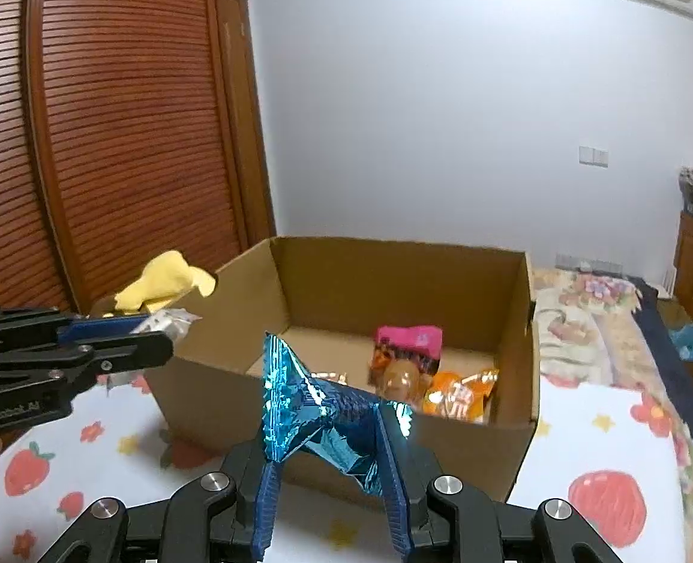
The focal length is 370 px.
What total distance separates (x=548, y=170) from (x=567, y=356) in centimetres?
127.5

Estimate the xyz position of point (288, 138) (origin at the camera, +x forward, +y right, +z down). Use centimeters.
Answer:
(220.8, -35.8, -91.5)

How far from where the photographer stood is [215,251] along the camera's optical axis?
124.4 cm

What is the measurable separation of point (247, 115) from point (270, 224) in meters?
0.74

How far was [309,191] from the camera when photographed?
2310 mm

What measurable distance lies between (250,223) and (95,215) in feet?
2.17

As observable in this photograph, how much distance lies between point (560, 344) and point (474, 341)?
63.3 centimetres

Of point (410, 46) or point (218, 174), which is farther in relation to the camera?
point (410, 46)

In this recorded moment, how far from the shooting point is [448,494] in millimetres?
70

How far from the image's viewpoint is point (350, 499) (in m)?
0.24

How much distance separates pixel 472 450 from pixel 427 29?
6.827 ft

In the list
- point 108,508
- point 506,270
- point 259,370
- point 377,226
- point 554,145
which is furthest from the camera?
point 377,226

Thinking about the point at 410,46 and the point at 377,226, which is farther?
the point at 377,226

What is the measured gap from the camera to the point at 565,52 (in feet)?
4.50

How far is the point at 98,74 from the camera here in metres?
0.71

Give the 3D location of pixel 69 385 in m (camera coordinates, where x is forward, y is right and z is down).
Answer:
(0.109, -0.107, 0.038)

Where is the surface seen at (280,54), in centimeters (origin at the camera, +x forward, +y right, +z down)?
(198.0, -39.0, -143.7)

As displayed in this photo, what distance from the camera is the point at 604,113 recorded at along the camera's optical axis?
141.6 cm

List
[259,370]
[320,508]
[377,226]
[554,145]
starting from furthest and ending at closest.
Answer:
[377,226] → [554,145] → [259,370] → [320,508]

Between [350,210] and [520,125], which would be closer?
[520,125]

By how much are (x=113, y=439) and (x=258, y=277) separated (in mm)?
254

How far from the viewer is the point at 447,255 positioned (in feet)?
1.24

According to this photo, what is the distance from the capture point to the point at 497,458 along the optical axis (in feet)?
0.54
